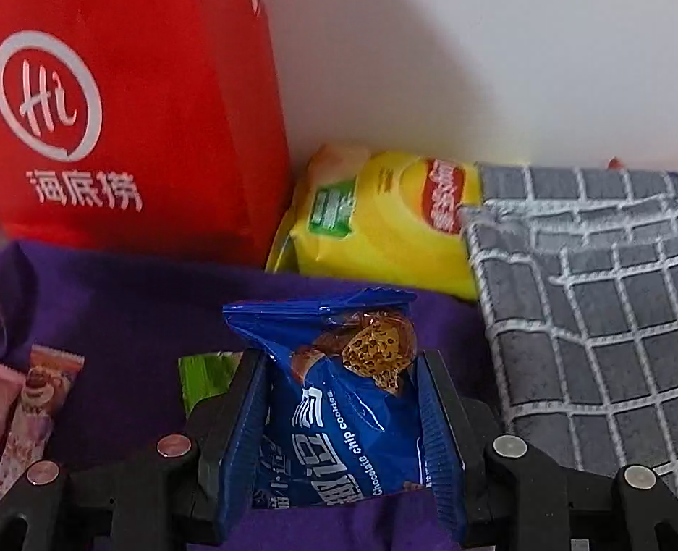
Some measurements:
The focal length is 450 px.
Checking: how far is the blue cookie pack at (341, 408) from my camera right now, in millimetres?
It's roughly 106 millimetres from the lens.

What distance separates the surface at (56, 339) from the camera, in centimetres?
Close to 26.5 centimetres.

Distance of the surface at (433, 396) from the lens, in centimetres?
The depth is 9.6 centimetres.

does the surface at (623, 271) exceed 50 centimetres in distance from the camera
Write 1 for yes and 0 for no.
0

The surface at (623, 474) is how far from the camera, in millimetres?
Depth: 64 millimetres.

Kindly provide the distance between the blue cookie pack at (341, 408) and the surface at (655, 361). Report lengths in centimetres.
Close to 21.9 centimetres.

